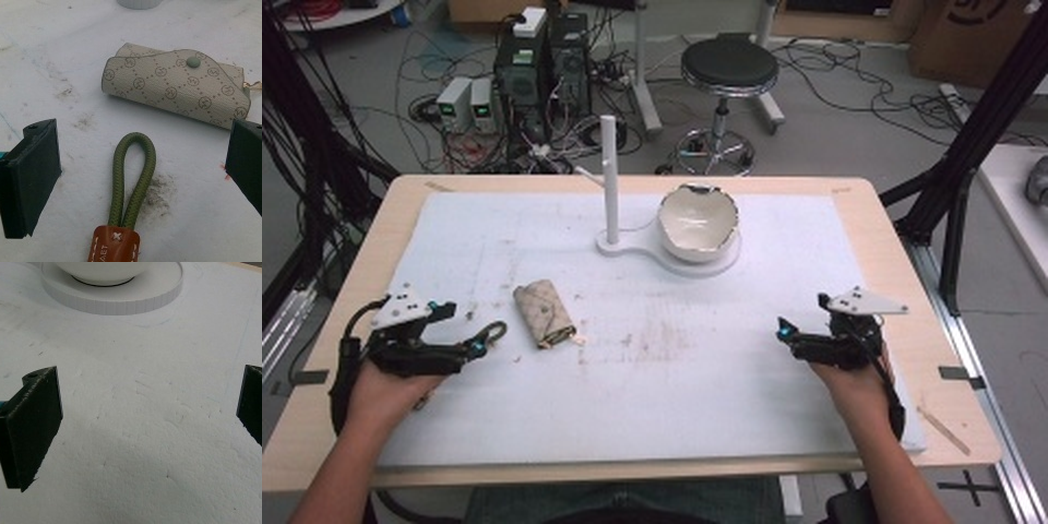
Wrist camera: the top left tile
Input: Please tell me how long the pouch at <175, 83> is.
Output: 0.106 m.
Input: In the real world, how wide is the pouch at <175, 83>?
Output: 0.052 m.
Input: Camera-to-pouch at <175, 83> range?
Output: 0.172 m.
